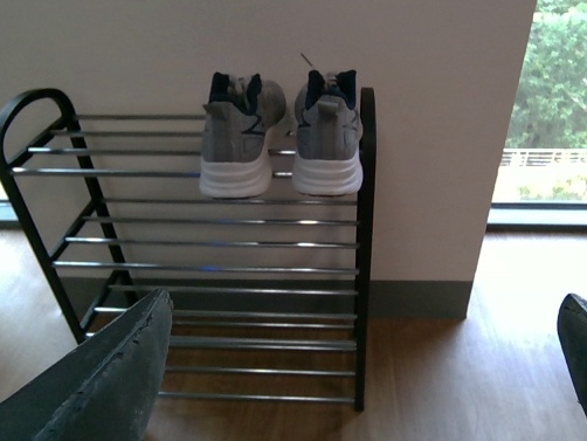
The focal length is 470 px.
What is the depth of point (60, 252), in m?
0.701
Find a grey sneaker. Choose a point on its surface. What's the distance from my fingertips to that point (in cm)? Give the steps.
Where the fingertips would meet: pixel (364, 305), depth: about 10.0 cm
Grey sneaker: pixel (246, 108), depth: about 53.4 cm
Ahead = object depth - fingertip depth = 53.4 - 10.0 = 43.4 cm
Right of the fingertips: about -10.1 cm
Down from the fingertips: about -12.9 cm
Total distance = sqrt(ahead^2 + right^2 + down^2) = sqrt(43.4^2 + (-10.1)^2 + (-12.9)^2) = 46.4 cm
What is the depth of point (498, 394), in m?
0.866
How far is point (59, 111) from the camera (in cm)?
68.9
